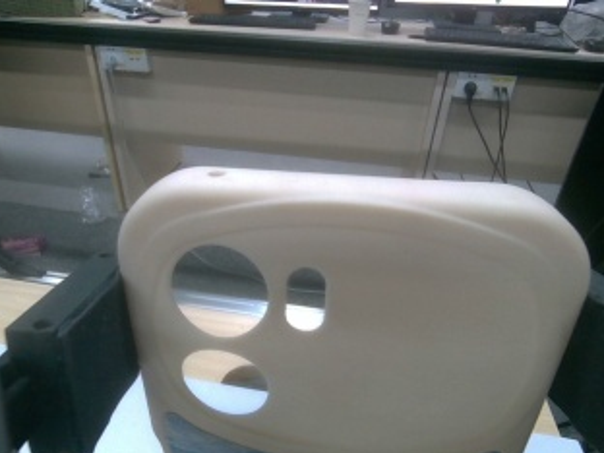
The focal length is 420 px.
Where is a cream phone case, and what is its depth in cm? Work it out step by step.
Location: (378, 320)
Endpoints: (130, 315), (577, 315)
Size in pixels = 577 - 130 = 447 px
True size ≈ 8.1 cm
Distance from the camera = focal length * true size / size in pixels = 420 * 8.1 / 447 = 7.6 cm
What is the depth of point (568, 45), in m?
1.237
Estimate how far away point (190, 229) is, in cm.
7.3
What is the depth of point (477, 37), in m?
1.303
